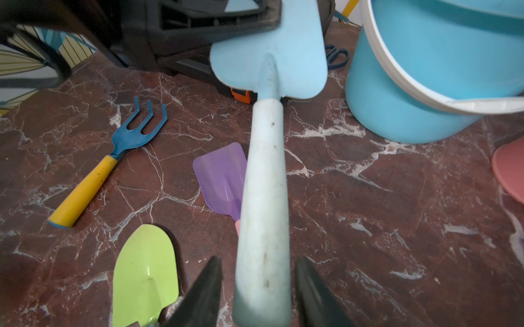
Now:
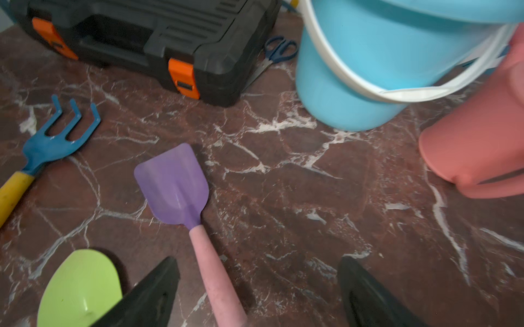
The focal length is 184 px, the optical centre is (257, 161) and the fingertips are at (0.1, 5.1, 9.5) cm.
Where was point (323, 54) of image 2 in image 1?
[383, 62]
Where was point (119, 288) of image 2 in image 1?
[174, 262]
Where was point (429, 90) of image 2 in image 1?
[511, 101]
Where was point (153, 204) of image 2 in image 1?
[206, 193]
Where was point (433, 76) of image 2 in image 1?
[516, 86]
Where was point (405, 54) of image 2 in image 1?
[480, 62]
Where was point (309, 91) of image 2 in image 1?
[360, 99]
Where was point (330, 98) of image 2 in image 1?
[385, 107]
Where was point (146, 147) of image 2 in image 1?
[202, 144]
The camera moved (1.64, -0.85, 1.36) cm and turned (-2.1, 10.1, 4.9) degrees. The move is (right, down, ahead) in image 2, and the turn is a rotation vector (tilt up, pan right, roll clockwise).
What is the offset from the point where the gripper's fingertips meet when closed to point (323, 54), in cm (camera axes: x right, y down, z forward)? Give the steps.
Same point in image 1: (383, 62)
Lens distortion: small
Corrected for the turn = (383, 62) rotated by (2.1, -10.1, -4.9) degrees = (334, 54)
Parallax in x = 334 - 323 = 11 px
Pixels from centre = 334 - 257 = 77 px
Depth = (focal length × move right - pixels from centre × move ahead) / parallax = (184 × 1.64 - 77 × 1.36) / 11 = (301.76 - 104.72) / 11 = 197.04 / 11 = 17.9 cm
Right of the camera ≈ 6.5 cm
Down from the camera ≈ -9.6 cm
Offset = (right, down, depth) - fingertips = (6.5, -9.6, 17.9) - (0.1, 5.1, 9.5) = (6.4, -14.7, 8.4) cm
Between the fingers? no
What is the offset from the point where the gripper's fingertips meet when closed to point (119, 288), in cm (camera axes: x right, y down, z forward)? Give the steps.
Same point in image 1: (174, 262)
Lens distortion: small
Corrected for the turn = (174, 262) rotated by (2.1, -10.1, -4.9) degrees = (143, 271)
Parallax in x = 143 - 119 = 24 px
Pixels from centre = 143 - 257 = -114 px
Depth = (focal length × move right - pixels from centre × move ahead) / parallax = (184 × 1.64 - (-114) × 1.36) / 24 = (301.76 - (-155.04)) / 24 = 456.8 / 24 = 19.0 cm
Right of the camera ≈ -14.3 cm
Down from the camera ≈ 12.4 cm
Offset = (right, down, depth) - fingertips = (-14.3, 12.4, 19.0) - (0.1, 5.1, 9.5) = (-14.4, 7.3, 9.5) cm
Between the fingers? no
